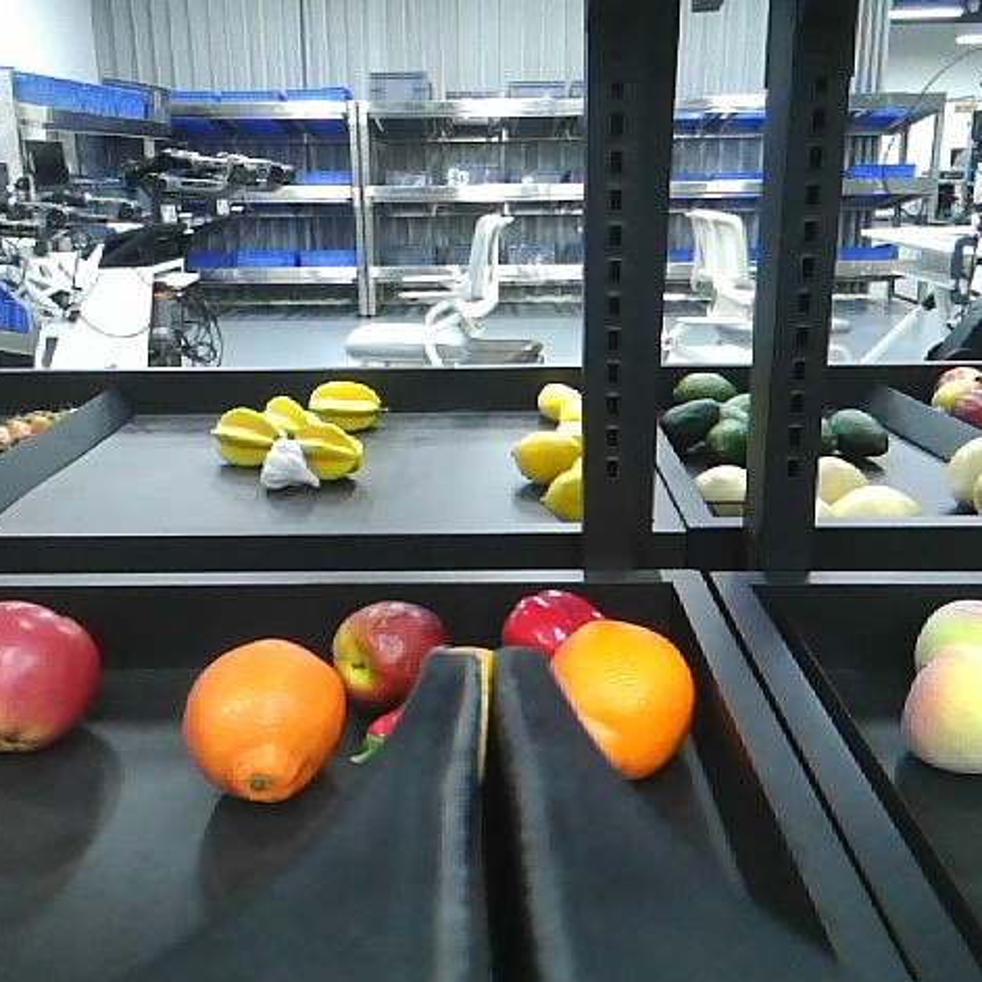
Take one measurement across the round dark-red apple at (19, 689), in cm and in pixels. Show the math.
Actual span ~ 9.2 cm
Edge pixels: (19, 601), (19, 749)
Apparent span = 749 - 601 = 148 px
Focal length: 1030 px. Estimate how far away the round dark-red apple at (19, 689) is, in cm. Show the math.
Distance = focal length * actual span / apparent span = 1030 * 9.2 / 148 = 64.0 cm
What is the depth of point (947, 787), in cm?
62.6
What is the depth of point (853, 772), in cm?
52.2
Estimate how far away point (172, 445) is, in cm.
138.2
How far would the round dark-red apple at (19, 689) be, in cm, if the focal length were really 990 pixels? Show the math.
Distance = focal length * actual span / apparent span = 990 * 9.2 / 148 = 61.5 cm
